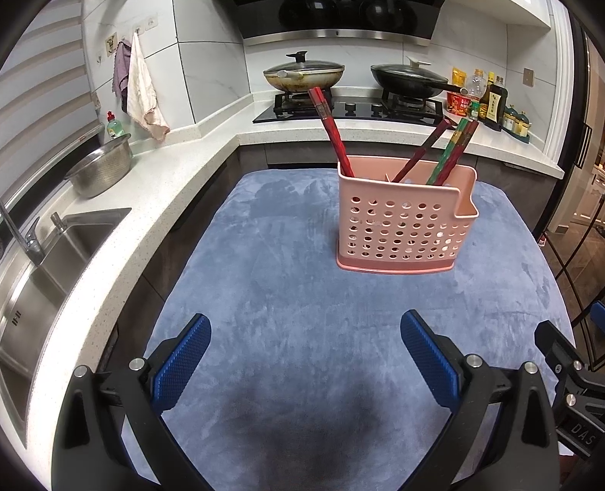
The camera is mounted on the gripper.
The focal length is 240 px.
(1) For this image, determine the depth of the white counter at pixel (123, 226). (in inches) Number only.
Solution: 14.2
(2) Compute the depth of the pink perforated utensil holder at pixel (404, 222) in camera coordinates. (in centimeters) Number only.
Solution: 25.4
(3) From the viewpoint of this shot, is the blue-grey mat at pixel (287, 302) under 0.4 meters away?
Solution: yes
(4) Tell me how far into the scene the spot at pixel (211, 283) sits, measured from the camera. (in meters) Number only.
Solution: 0.335
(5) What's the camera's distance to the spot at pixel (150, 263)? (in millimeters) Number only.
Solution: 364
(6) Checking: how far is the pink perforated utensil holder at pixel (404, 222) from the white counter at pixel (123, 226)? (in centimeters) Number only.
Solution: 47.9
